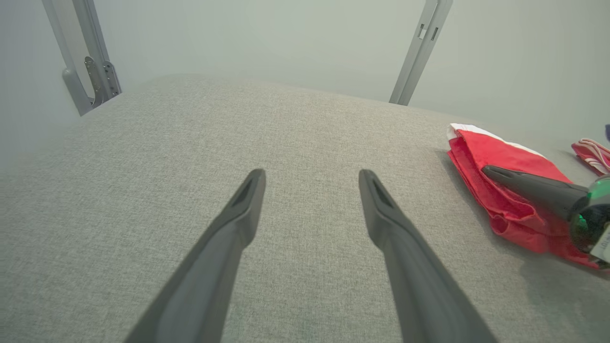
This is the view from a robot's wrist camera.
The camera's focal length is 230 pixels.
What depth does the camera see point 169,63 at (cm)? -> 68.7 centimetres
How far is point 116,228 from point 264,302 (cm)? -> 12.6 centimetres
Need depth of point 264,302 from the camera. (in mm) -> 156 millimetres
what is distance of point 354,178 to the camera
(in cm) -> 25.0 centimetres
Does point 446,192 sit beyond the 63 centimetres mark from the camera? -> no
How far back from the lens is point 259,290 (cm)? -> 16.0 centimetres
